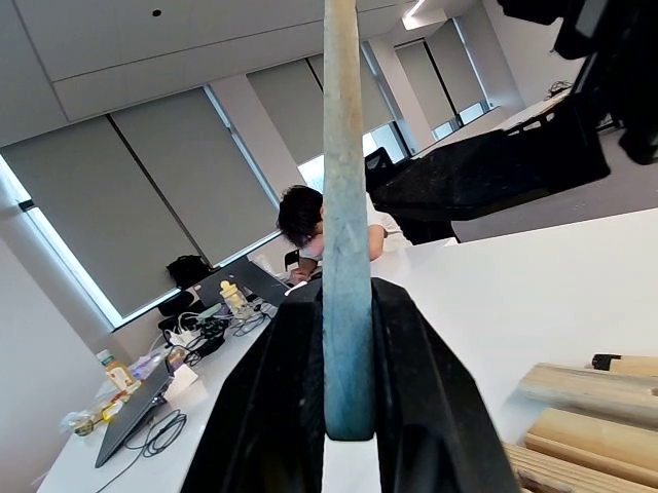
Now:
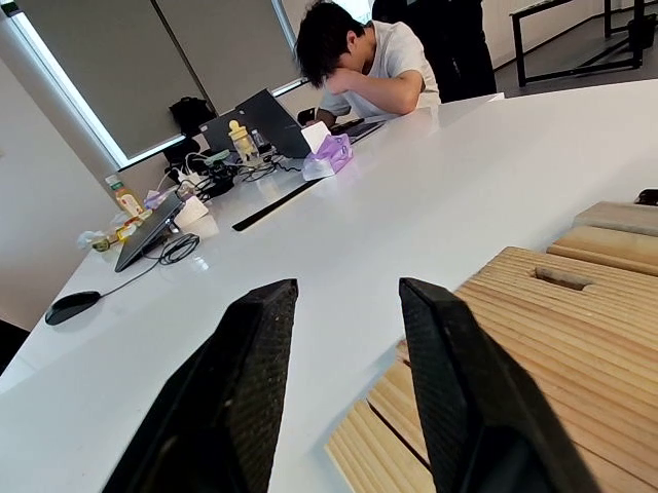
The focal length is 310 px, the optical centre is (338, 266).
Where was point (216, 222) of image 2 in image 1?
[205, 386]
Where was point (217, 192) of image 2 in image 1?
[208, 351]
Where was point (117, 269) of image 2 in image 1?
[98, 464]
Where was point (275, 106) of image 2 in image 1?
[261, 272]
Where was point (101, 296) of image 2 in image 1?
out of view
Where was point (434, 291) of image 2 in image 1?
on the gripper
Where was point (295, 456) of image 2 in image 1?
out of view
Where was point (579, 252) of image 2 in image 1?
[553, 444]
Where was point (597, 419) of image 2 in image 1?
out of view
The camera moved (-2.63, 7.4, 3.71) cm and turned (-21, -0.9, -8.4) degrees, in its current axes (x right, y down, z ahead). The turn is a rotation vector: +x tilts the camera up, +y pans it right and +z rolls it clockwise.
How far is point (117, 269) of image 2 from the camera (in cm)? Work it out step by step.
Match in image 1: (98, 464)
Lens distortion: small
Corrected for the turn = (98, 464) rotated by (21, 0.9, 8.4) degrees = (119, 298)
Parallax in y = 298 - 269 = 29 px
Pixels from centre = 298 - 266 = 32 px
Depth = (focal length * move down - pixels from centre * move ahead) / parallax = (310 * 7.4 - 32 * 3.71) / 29 = (2294 - 118.72) / 29 = 2175.28 / 29 = 75.0 cm
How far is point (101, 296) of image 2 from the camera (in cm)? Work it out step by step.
Match in image 1: out of view, so can't triangulate
Depth ~ 65.8 cm
